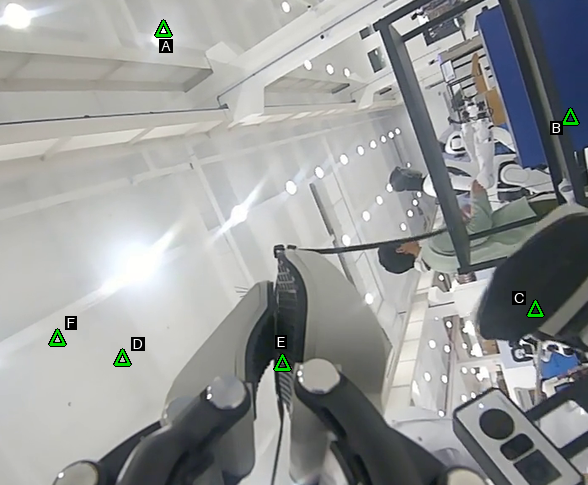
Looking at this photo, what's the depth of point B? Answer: Around 1.52 meters.
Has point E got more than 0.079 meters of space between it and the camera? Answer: Yes.
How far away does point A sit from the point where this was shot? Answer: Around 5.29 meters.
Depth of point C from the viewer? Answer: Around 0.20 meters.
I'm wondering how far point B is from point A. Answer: Around 5.15 meters.
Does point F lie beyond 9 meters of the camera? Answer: No.
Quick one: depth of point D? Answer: Around 4.57 meters.
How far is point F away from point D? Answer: Around 0.78 meters.
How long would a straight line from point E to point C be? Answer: Around 0.14 meters.
